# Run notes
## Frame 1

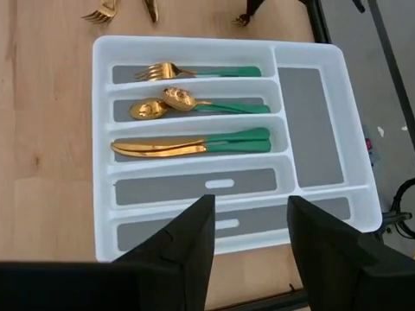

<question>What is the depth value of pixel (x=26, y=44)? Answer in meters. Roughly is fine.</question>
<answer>0.42</answer>
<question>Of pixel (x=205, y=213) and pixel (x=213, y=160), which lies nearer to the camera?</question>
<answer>pixel (x=205, y=213)</answer>
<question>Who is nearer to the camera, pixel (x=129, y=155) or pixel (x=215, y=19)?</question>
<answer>pixel (x=129, y=155)</answer>
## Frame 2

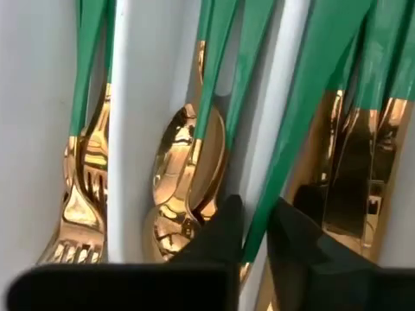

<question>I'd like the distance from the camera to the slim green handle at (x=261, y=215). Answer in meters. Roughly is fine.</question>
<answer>0.10</answer>
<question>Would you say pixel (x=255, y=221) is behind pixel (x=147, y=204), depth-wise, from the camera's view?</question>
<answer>no</answer>
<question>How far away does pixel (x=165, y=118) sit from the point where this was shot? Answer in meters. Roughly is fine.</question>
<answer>0.12</answer>
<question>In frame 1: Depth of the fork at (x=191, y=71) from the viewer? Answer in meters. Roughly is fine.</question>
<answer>0.44</answer>
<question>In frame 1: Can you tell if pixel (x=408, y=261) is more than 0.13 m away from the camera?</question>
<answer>no</answer>
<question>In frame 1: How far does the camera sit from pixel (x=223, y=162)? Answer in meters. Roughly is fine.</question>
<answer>0.40</answer>
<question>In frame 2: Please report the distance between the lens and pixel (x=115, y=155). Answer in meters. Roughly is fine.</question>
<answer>0.11</answer>
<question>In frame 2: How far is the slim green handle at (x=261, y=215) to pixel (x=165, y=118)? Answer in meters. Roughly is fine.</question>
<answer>0.06</answer>
